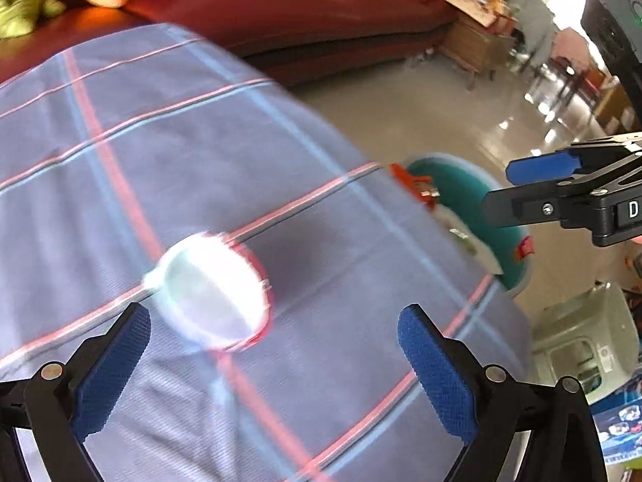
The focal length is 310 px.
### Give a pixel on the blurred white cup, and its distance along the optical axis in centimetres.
(213, 294), 18 cm

